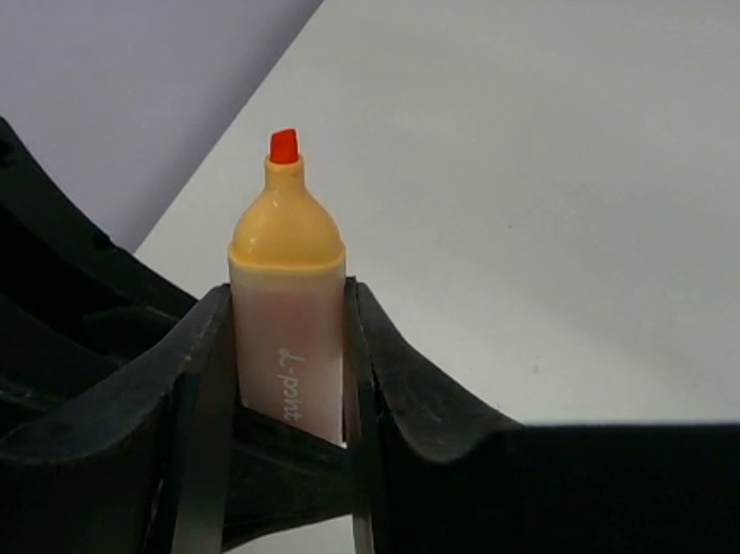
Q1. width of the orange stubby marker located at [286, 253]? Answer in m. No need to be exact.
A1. Roughly 0.02 m

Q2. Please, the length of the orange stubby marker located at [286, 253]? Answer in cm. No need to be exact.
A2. Roughly 6 cm

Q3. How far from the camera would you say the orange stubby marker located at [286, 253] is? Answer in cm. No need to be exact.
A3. Roughly 13 cm

